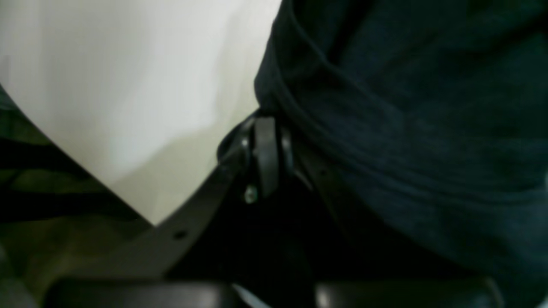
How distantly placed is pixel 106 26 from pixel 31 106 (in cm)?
10.3

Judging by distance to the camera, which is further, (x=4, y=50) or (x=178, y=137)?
(x=4, y=50)

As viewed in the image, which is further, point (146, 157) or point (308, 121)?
point (146, 157)

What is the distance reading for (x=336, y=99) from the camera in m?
0.133

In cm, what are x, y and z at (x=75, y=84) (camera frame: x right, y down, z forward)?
(-17.8, -6.2, 20.7)

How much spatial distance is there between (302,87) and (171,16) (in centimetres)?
14.3

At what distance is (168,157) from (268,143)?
0.359ft

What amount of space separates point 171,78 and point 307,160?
5.84 inches

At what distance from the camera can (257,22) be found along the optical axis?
180 millimetres

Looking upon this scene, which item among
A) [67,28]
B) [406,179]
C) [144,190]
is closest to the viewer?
[406,179]

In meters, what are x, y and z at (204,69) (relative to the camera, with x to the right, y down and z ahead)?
(-0.054, -0.066, 0.182)

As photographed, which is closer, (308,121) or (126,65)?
(308,121)

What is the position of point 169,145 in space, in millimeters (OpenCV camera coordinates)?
(-79, -7, 177)

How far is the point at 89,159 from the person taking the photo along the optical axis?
19.2cm

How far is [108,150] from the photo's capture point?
0.188 m

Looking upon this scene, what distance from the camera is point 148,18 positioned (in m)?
0.201

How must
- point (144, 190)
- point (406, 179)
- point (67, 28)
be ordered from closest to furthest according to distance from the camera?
point (406, 179) < point (144, 190) < point (67, 28)

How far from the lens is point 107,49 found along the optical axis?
0.206 m

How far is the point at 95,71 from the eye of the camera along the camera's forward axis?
0.204 metres

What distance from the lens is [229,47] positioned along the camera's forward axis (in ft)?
0.595

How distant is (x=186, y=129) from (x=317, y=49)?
10.9cm

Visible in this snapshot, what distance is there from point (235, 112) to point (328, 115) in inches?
2.83

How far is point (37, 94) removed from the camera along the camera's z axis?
0.215 metres
